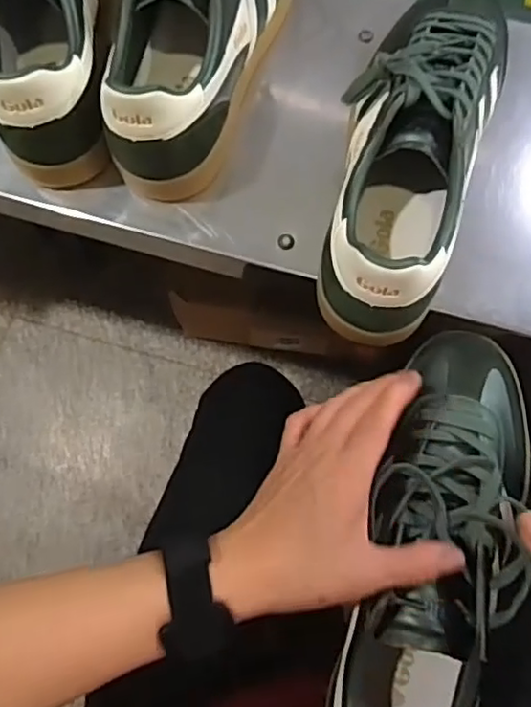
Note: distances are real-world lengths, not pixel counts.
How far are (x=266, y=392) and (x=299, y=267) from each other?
248 mm

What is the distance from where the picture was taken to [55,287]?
47.94 inches

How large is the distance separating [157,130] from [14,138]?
0.334 ft

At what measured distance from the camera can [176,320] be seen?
117.1cm

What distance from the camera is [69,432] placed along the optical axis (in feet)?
3.842

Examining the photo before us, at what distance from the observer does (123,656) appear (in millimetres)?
317

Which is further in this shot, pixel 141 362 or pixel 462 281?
pixel 141 362

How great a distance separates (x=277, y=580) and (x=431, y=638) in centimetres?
11.3

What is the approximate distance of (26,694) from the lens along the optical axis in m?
0.307

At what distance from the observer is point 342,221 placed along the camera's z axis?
377 mm

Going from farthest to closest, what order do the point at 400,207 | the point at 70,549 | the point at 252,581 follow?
the point at 70,549 → the point at 400,207 → the point at 252,581

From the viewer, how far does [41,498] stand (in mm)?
1158

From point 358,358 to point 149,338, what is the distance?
1.294ft

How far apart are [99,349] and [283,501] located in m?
0.914

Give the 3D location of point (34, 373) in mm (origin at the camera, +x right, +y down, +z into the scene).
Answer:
(-427, 34, 1197)

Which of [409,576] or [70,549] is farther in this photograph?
[70,549]

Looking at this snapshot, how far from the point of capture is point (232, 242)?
47.3 cm

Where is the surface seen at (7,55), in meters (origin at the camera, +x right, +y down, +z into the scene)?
(-0.198, -0.228, 0.473)

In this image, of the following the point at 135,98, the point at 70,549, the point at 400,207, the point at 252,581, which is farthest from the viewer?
the point at 70,549

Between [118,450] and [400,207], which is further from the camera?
[118,450]

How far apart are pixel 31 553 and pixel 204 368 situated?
0.433m

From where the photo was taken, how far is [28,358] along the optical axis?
1207mm

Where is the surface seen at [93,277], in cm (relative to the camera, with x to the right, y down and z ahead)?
(-32.9, -14.7, 121.3)
